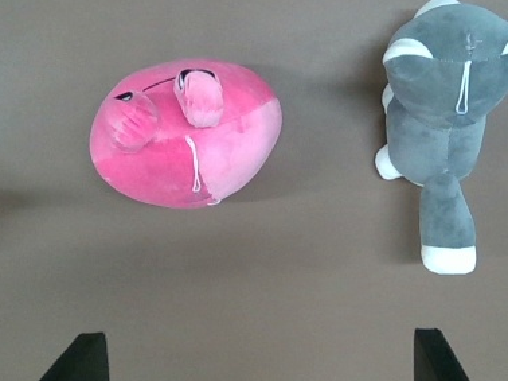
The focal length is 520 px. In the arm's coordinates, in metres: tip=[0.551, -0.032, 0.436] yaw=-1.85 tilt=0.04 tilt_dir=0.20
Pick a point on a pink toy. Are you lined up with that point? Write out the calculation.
Pink toy: at (187, 128)
Going straight down, the gripper lands at: (290, 171)
Offset right in the image ≈ -0.083 m
Offset up in the image ≈ 0.056 m
Image right, in the arm's axes = (cos(yaw), sin(yaw)) = (cos(-1.85), sin(-1.85)) = (-0.276, -0.961)
Image up, in the arm's axes = (-sin(yaw), cos(yaw)) = (0.961, -0.276)
Move = offset right * image right + offset up * image up = -0.083 * (-0.276, -0.961) + 0.056 * (0.961, -0.276) = (0.077, 0.064) m
Goal = tip + move = (0.551, -0.032) + (0.077, 0.064) = (0.628, 0.032) m
Distance to move = sqrt(0.077^2 + 0.064^2) = 0.100 m
Lined up (within 0.02 m)? 0.100 >= 0.02, so no
